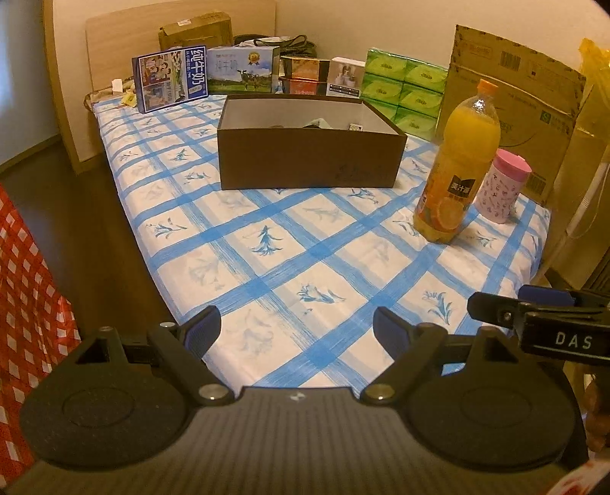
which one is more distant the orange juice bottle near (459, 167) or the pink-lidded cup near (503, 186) the pink-lidded cup
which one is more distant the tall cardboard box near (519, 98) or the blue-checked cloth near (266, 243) the tall cardboard box
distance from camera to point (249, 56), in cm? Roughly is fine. 91 cm
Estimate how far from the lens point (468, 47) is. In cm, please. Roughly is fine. 54 cm
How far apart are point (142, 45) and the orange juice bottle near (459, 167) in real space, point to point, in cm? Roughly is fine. 176 cm
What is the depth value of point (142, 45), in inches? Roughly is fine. 47 in
